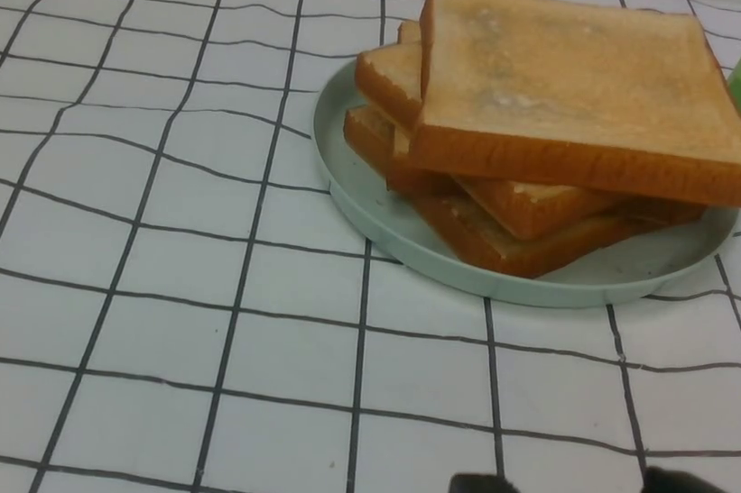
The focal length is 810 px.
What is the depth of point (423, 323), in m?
0.309
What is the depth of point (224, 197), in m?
0.348
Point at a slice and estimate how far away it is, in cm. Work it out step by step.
Location: (577, 97)
Edges: (422, 78), (738, 114)
Span in pixels = sqrt((738 - 422)^2 + (114 - 78)^2) = 318 px
Real span ≈ 11.3 cm
Distance = focal length * real span / span in pixels = 810 * 11.3 / 318 = 28.8 cm
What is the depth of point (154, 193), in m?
0.344
